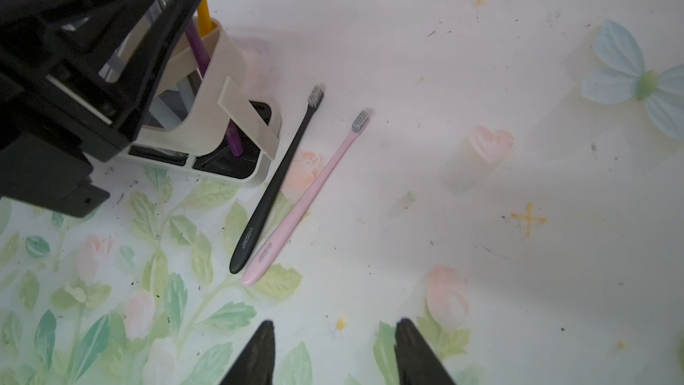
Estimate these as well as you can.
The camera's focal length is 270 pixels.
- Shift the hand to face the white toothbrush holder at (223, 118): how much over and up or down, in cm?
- 7.9 centimeters left, 3.6 centimeters up
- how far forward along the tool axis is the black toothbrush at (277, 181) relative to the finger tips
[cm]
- 17.1 centimeters
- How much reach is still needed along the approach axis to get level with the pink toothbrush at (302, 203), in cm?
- 15.4 centimeters
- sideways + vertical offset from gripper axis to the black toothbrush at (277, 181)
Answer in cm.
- 5.7 centimeters left, 3.5 centimeters down
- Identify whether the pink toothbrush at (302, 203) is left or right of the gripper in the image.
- Left
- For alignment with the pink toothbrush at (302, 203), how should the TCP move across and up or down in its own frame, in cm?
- 3.2 centimeters left, 4.8 centimeters down
